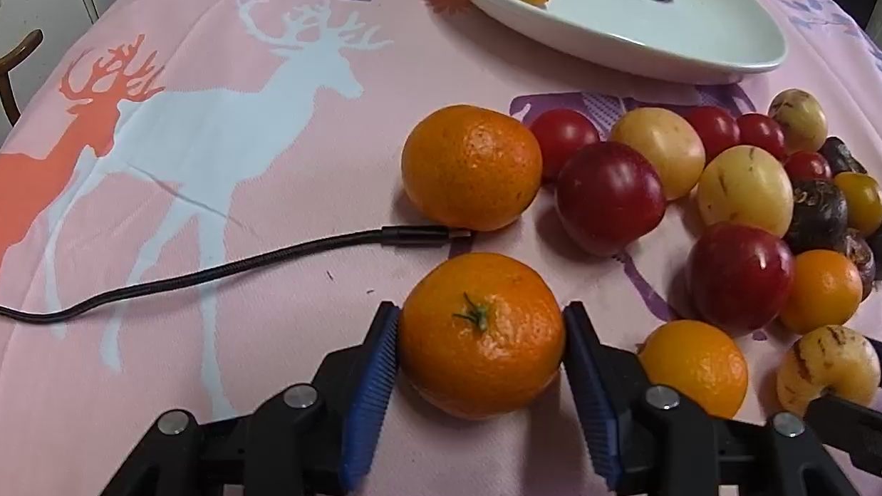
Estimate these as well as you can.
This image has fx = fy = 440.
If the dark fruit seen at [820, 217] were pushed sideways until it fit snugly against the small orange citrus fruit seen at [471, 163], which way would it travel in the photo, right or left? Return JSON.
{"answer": "left"}
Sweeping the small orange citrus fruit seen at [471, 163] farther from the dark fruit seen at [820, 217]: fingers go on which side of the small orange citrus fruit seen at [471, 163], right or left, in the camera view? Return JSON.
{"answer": "right"}
